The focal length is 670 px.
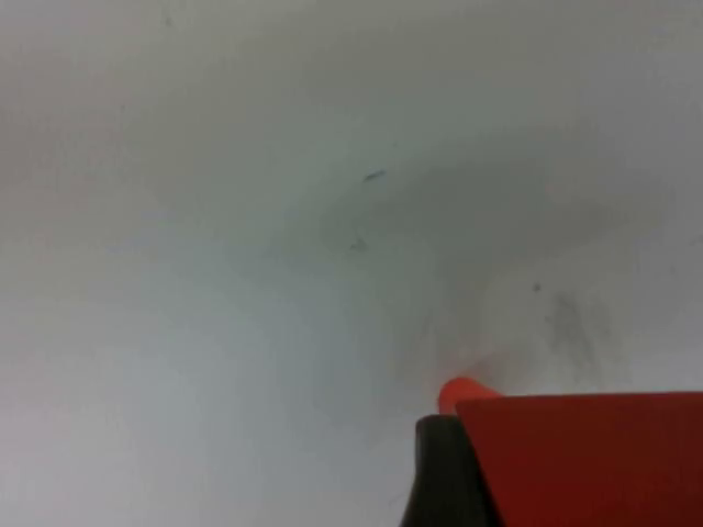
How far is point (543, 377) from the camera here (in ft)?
1.252

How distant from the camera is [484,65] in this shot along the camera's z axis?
0.361m

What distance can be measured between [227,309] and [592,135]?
22.2cm

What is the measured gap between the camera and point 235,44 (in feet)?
1.096

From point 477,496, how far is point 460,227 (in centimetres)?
28.8

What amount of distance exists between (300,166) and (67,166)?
0.367 ft

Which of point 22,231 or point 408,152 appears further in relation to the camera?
point 408,152

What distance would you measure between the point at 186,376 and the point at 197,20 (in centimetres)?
17.6

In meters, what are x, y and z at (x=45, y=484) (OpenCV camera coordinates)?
(-0.149, 0.099, 0.329)

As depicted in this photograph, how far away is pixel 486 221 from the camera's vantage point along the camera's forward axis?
36.8 cm

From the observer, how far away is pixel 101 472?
33.5cm

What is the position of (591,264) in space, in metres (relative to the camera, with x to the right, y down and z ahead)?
(0.137, -0.011, 0.383)

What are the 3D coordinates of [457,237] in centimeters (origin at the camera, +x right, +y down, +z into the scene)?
(5.8, -2.5, 36.5)

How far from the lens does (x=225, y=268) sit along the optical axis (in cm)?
34.1

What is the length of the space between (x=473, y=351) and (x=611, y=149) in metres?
0.138

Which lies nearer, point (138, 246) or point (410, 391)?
point (138, 246)

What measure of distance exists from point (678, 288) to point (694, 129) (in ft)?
0.303

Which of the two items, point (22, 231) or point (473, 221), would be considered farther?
point (473, 221)

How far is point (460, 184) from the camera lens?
363 mm

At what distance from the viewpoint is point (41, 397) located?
327 mm

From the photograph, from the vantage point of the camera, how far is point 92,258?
1.077 feet
